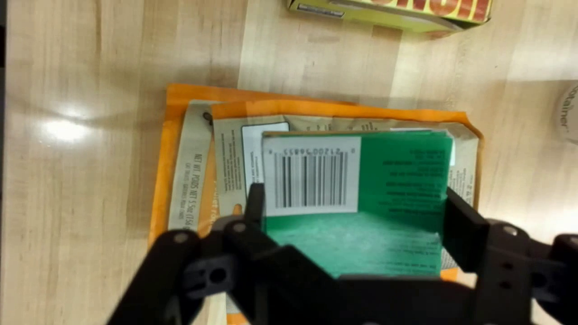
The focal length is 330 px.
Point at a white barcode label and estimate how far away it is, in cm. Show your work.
Position in the image: (312, 163)
Edge pixels: (264, 176), (358, 176)
Span in pixels = 358 - 264 = 94 px
Actual span ~ 4.2 cm
Depth = focal length * actual span / span in pixels = 330 * 4.2 / 94 = 14.7 cm
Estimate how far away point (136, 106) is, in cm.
27.3
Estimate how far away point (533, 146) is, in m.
0.323
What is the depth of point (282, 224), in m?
0.151
